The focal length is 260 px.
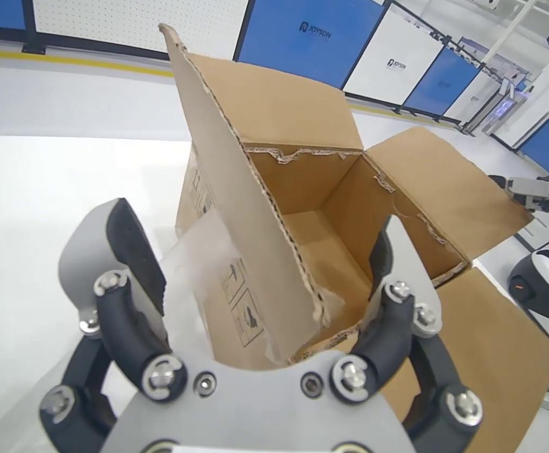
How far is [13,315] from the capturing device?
240 mm

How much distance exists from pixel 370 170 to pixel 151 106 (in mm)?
1688

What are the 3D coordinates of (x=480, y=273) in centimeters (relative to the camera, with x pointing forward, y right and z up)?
(32.1, 25.3, -5.8)

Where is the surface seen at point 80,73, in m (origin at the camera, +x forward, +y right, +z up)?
(1.511, -1.317, 1.033)

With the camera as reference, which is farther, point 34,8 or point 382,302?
point 34,8

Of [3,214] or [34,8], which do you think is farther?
[34,8]

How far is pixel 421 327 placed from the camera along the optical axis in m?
0.083

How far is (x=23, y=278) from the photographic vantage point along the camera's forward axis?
0.261 m

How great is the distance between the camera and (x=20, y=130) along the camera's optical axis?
42.58 inches

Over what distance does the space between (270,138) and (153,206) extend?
0.694ft

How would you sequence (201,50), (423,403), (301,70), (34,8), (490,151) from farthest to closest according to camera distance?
(490,151) > (301,70) > (201,50) > (34,8) > (423,403)

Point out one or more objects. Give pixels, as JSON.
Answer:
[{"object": "clear plastic bag", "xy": [200, 255]}]

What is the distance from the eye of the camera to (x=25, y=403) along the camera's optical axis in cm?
20.8

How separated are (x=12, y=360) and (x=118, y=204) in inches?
10.31

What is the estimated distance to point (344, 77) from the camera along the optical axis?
9.206 feet

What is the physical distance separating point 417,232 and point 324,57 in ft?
9.139

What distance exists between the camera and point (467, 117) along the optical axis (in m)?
4.466

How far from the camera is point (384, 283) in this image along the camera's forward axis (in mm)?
90
